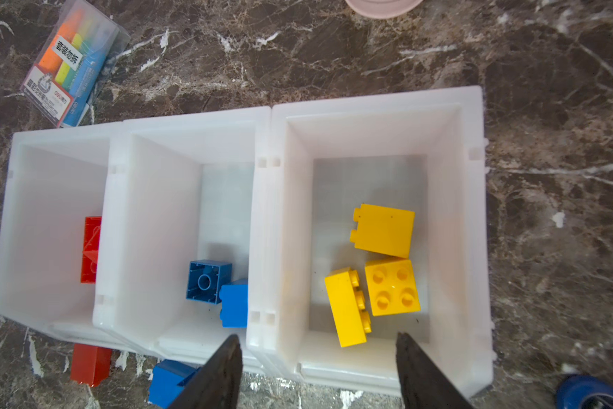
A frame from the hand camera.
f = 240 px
Q1. A curtain drawn sideways across the camera's view hides the blue lego @ (209,272) sooner than the yellow brick @ (345,297). Was it drawn from the left or right?
(A) left (B) right
A1. (A) left

Q2. If a robot asked for the leftmost of the blue lego @ (209,272) and the yellow brick @ (345,297) picked the blue lego @ (209,272), did it make a mistake?
(A) yes (B) no
A2. (B) no

